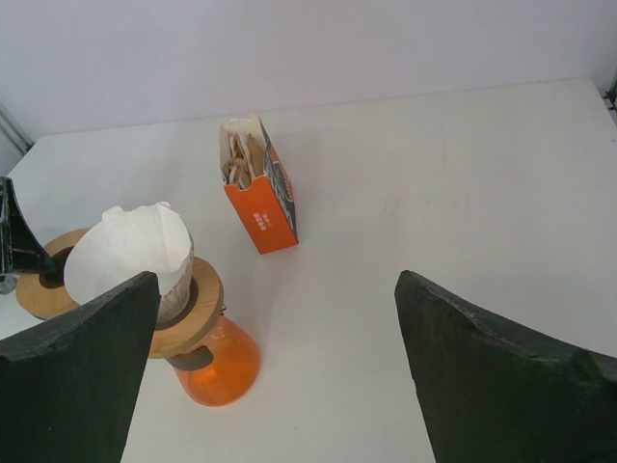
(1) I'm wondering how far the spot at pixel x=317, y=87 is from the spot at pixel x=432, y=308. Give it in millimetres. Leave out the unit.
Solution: 687
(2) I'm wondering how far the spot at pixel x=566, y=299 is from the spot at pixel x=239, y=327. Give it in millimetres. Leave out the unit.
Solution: 341
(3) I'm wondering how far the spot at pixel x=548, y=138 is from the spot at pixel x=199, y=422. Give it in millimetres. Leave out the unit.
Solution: 580
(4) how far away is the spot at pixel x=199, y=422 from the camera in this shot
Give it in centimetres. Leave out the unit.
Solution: 42.2
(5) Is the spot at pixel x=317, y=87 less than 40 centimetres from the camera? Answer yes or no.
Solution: No.
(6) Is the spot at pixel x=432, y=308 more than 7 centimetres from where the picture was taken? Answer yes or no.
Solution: Yes.
